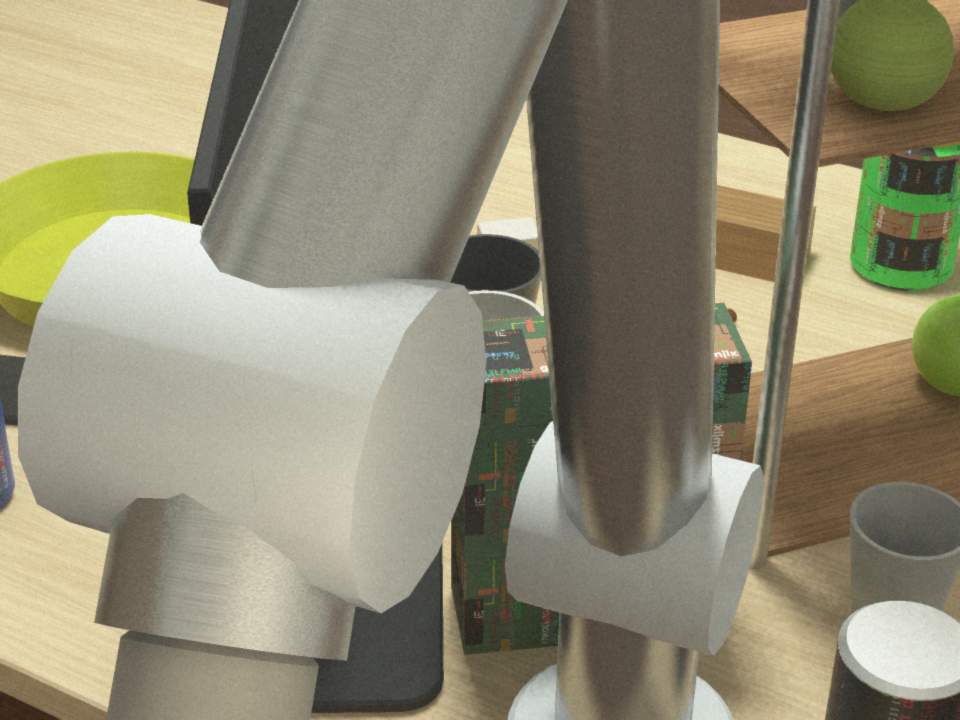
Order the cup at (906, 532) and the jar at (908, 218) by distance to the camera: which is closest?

The cup, by the look of it.

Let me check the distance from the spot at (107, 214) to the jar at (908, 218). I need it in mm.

About 657 millimetres.

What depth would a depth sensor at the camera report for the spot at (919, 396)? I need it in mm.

It's about 1309 millimetres away.

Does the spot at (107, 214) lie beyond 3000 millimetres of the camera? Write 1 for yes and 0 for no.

0

